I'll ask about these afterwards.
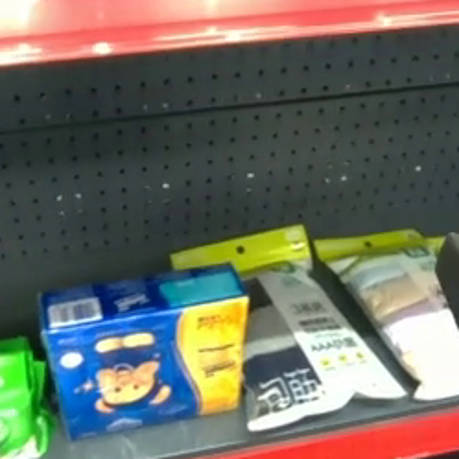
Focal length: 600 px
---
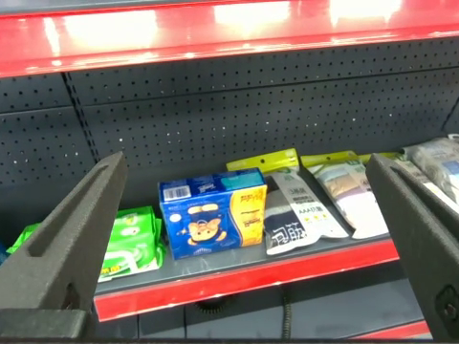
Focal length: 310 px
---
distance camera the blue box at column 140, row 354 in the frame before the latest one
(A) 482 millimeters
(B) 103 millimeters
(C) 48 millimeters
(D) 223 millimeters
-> (A) 482 millimeters
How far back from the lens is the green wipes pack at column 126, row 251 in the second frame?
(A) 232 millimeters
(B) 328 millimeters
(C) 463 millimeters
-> (C) 463 millimeters
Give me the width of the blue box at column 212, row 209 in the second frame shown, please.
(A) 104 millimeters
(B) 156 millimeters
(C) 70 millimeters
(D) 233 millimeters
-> (B) 156 millimeters
